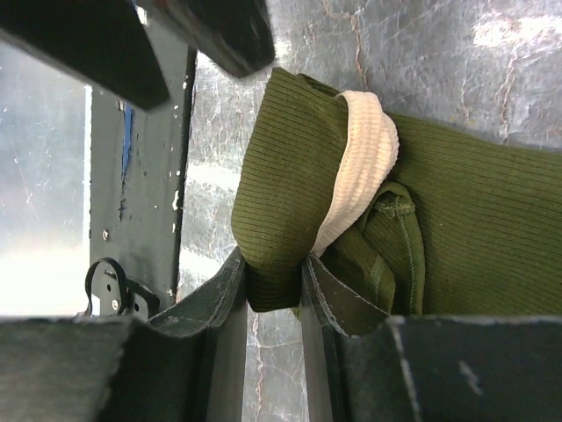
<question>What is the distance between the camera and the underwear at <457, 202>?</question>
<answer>4.6 in</answer>
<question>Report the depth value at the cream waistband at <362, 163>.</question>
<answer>4.5 in</answer>
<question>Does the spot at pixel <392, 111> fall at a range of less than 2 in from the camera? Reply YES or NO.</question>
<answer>NO</answer>
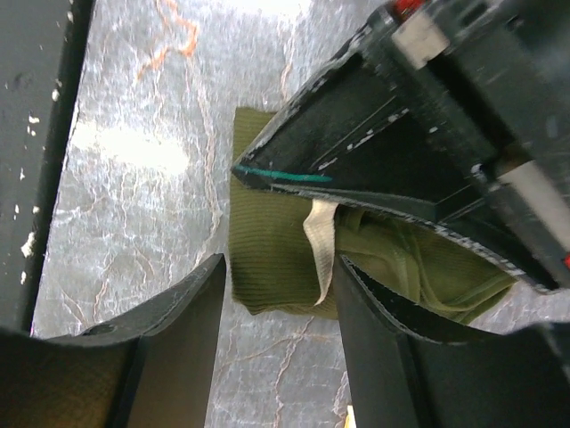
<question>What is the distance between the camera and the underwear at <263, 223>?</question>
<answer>6.2 in</answer>
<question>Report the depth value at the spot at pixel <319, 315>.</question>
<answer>7.0 in</answer>
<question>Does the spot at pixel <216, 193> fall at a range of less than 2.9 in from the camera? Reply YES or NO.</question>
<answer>NO</answer>
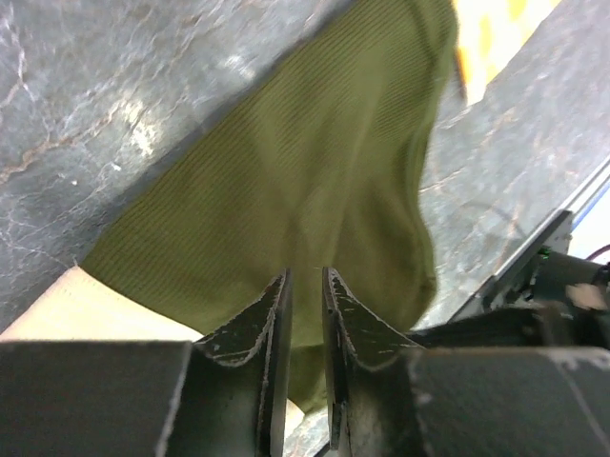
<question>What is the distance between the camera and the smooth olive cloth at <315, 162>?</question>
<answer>7.4 in</answer>
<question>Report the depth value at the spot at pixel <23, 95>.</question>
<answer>4.5 in</answer>
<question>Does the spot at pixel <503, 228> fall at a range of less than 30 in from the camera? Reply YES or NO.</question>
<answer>YES</answer>
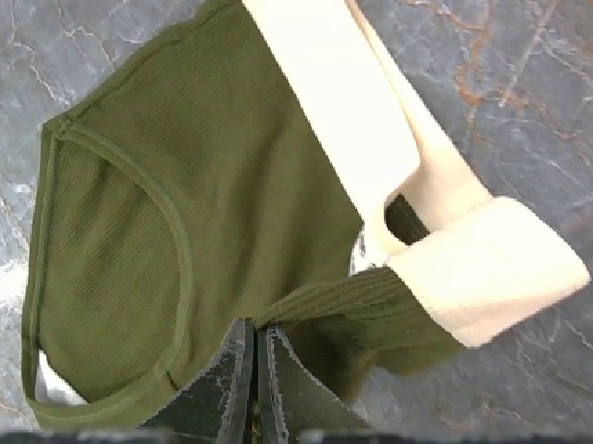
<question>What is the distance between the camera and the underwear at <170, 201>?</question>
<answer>9.9 in</answer>
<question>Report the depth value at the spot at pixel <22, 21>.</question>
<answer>10.6 in</answer>
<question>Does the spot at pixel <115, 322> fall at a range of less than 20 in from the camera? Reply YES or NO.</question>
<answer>YES</answer>
